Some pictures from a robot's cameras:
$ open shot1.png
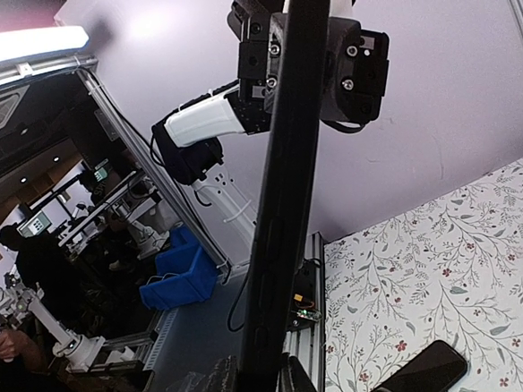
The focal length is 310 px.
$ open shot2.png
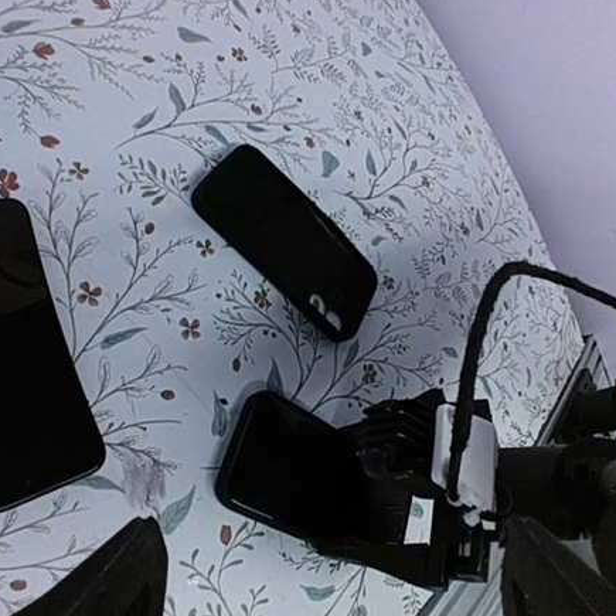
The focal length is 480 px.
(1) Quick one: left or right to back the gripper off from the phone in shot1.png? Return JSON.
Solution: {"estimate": "left"}
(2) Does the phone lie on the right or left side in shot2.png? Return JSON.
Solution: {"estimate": "left"}
